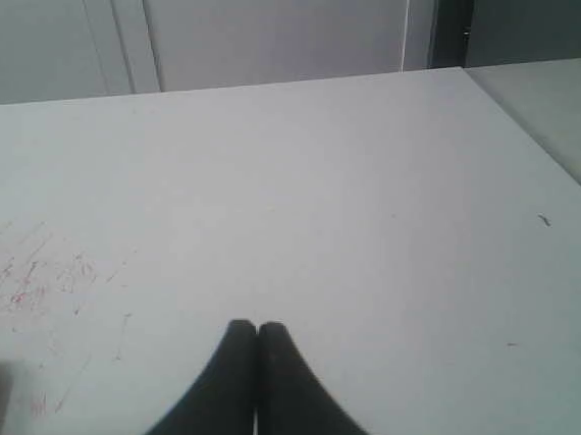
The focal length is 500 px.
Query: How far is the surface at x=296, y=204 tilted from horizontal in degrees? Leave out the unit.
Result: 0
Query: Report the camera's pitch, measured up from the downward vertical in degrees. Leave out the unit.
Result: 54
